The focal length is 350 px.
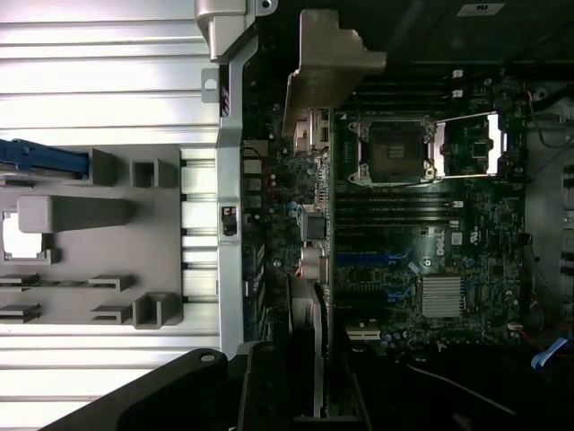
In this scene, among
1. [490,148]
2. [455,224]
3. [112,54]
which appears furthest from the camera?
[112,54]

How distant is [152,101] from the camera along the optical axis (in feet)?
1.321

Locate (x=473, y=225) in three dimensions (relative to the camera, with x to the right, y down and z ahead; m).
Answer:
(0.206, 0.006, 0.384)

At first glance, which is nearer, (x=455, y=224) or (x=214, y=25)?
(x=214, y=25)

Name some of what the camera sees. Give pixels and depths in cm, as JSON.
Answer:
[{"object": "motherboard", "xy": [403, 238], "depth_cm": 38.6}]

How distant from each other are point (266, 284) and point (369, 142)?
0.191 meters

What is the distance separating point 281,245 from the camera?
389 millimetres

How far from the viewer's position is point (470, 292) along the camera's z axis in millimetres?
387

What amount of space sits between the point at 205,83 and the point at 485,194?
0.313 meters

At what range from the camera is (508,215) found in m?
0.382

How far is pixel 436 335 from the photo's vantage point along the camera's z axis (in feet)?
1.281

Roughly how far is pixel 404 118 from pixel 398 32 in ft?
0.315

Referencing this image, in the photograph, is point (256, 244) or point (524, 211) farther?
point (524, 211)

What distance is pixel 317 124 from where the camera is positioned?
132 mm

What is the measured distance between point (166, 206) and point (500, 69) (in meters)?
0.396

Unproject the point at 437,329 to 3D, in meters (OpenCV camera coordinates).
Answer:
(0.168, 0.121, 0.390)

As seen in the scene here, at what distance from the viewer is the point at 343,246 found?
386mm

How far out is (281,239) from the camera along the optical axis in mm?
388
